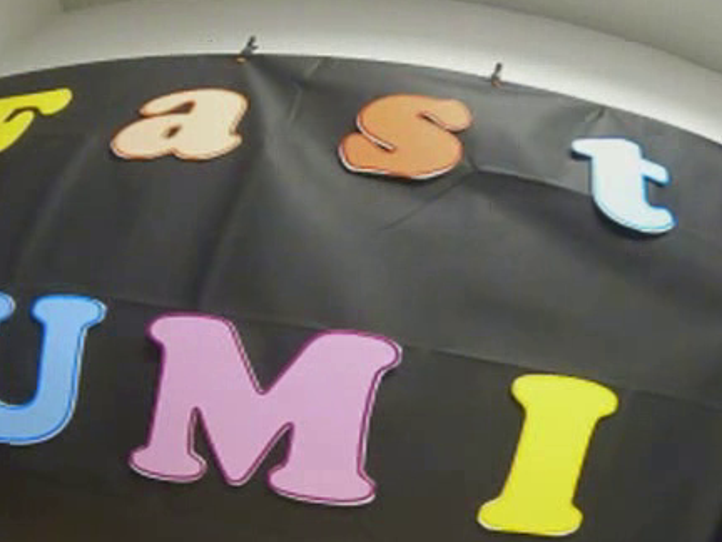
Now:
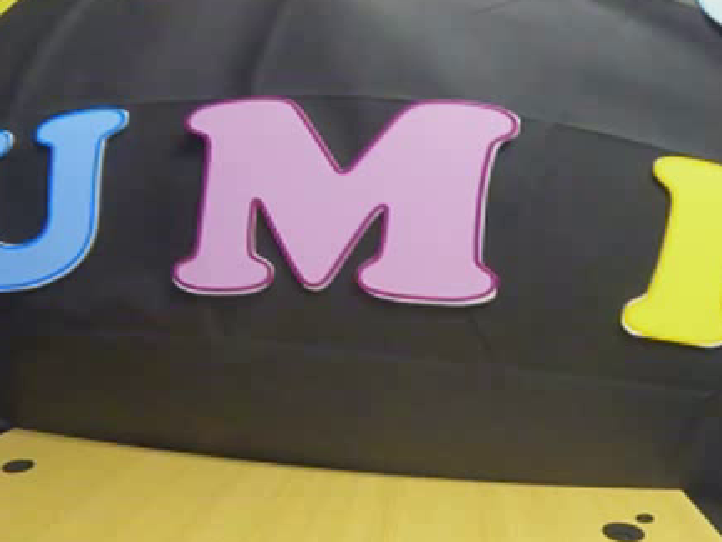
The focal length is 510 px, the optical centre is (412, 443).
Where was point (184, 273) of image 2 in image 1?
[138, 459]
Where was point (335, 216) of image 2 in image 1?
[253, 428]
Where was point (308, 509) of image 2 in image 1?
out of view
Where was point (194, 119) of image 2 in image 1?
[155, 327]
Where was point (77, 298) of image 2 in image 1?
[52, 460]
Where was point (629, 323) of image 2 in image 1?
[485, 520]
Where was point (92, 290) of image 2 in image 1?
[65, 457]
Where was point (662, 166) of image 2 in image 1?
[521, 385]
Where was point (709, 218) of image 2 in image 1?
[560, 428]
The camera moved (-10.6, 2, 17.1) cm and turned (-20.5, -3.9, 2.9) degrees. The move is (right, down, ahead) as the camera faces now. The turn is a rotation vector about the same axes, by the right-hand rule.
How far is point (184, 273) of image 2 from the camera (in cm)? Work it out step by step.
Same point in image 1: (138, 459)
Lens distortion: too large to triangulate
Depth by eye ≈ 53.4 cm
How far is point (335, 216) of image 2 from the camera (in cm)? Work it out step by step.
Same point in image 1: (253, 428)
Lens distortion: too large to triangulate
Depth by eye ≈ 50.2 cm
